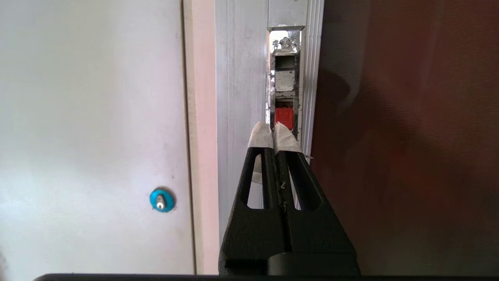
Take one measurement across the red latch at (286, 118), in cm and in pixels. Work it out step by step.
Actual size ≈ 1.2 cm
Edges: (274, 118), (293, 118)
Size in the image = 293 − 274 = 19 px
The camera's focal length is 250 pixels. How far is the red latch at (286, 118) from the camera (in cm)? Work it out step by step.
Depth = focal length × actual size / size in the image = 250 × 1.2 / 19 = 15.8 cm
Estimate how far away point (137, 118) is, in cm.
28.5
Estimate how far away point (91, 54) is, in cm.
27.4
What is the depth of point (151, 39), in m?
0.259
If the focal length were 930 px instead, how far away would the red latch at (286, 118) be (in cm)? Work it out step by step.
Depth = focal length × actual size / size in the image = 930 × 1.2 / 19 = 58.7 cm
